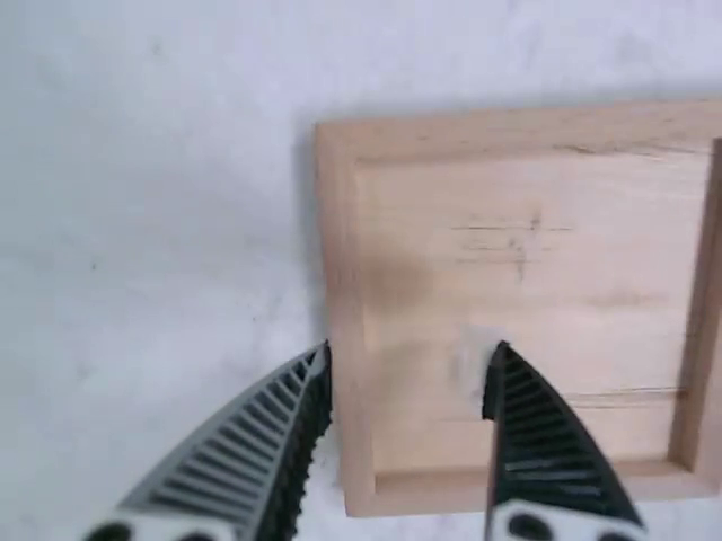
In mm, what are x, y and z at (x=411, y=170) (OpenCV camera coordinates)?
(14, -30, 146)

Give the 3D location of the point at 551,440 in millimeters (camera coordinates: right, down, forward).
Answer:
(35, 31, 95)

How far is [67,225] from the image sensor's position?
150mm

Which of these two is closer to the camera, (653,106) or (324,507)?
(653,106)

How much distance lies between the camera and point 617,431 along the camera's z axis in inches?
6.62

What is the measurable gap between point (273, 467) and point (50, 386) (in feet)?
0.371

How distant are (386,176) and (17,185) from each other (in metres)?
0.106

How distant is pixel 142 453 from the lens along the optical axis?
0.566 feet

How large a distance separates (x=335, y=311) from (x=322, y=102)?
61mm

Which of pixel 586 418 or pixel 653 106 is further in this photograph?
pixel 586 418

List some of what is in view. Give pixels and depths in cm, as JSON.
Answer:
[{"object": "tray", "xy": [337, 293], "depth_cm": 15.3}]

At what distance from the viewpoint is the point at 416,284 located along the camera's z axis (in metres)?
0.155

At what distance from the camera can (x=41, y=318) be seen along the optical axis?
0.158 metres

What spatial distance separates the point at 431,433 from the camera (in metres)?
0.168

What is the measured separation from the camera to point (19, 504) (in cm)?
17.9

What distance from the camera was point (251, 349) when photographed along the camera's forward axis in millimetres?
162
